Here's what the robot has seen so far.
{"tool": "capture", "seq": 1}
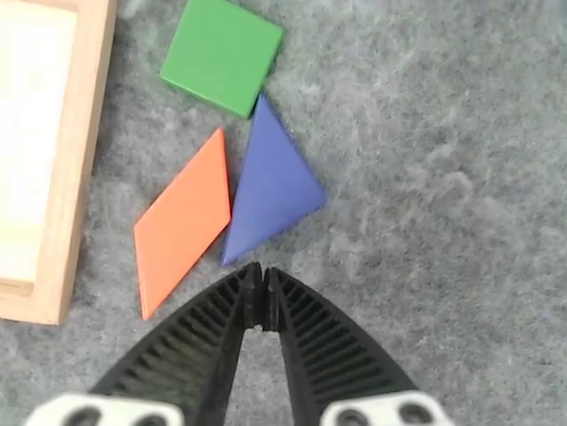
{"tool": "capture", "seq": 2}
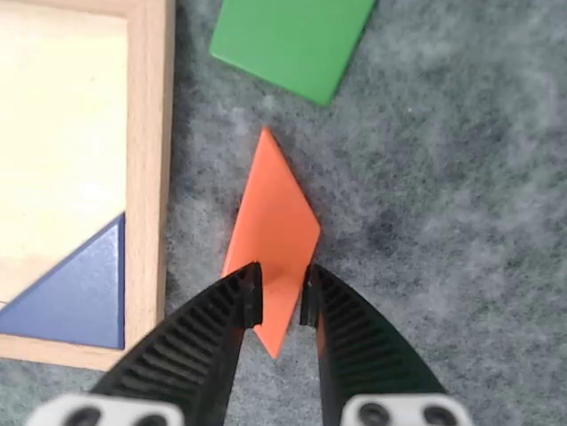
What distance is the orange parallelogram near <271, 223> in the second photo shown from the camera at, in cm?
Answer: Around 12.7 cm.
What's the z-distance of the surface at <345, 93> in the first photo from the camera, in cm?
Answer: Around 16.3 cm.
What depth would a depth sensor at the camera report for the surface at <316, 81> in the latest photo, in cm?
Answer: Around 11.2 cm.
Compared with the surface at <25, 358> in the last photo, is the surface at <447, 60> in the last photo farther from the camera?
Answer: No.
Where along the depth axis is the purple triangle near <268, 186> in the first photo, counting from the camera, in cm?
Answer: Around 15.5 cm.
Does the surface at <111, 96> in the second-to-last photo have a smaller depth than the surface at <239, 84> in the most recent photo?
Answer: No.
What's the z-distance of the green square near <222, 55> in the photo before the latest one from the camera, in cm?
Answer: Around 15.1 cm.
